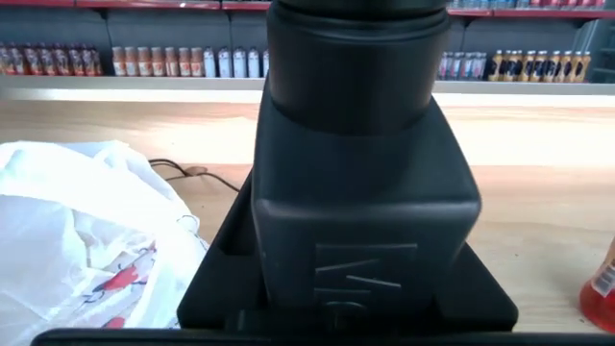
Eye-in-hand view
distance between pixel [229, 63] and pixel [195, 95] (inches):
55.5
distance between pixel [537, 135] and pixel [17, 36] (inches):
96.8
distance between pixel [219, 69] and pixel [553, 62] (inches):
73.0
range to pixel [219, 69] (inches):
71.5
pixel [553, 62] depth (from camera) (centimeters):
167.5
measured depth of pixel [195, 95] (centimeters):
50.2
